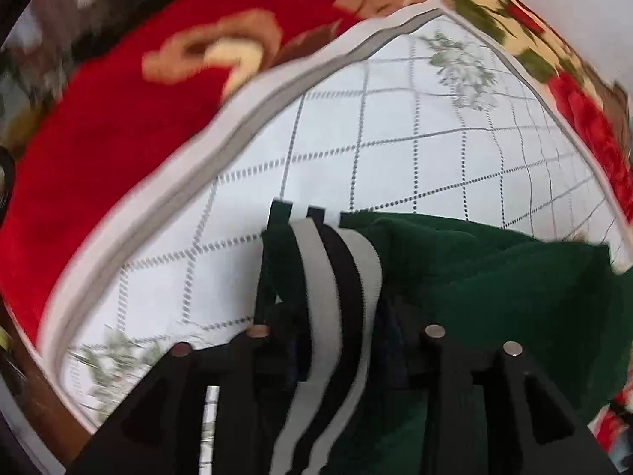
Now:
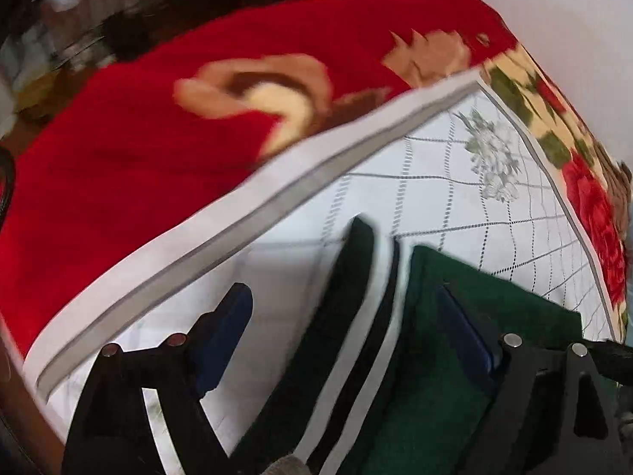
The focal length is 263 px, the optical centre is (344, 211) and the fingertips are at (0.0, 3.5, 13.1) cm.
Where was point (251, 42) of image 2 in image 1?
[205, 11]
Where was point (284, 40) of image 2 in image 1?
[235, 3]
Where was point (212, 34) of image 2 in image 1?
[169, 14]
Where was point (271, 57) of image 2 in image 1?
[224, 18]
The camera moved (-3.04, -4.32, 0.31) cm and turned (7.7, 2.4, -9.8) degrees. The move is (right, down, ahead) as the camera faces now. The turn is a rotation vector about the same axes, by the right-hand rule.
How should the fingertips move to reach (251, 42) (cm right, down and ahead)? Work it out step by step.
Match in image 1: (205, 11)
Lens distortion: too large to triangulate
Depth ≈ 21.9 cm
Right of the camera ≈ -9.6 cm
Down from the camera ≈ -17.6 cm
From the fingertips = (right, down, depth) − fingertips = (-9.6, -17.6, 21.9) − (0.0, 3.5, 13.1) = (-9.6, -21.1, 8.8) cm
Would closing now pinch that exact spot? no
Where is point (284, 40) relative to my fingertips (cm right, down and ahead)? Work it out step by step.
Match in image 1: (235, 3)
Lens distortion: too large to triangulate
Depth ≈ 23.3 cm
Right of the camera ≈ -6.4 cm
Down from the camera ≈ -18.4 cm
From the fingertips = (right, down, depth) − fingertips = (-6.4, -18.4, 23.3) − (0.0, 3.5, 13.1) = (-6.4, -21.9, 10.2) cm
Would closing now pinch that exact spot? no
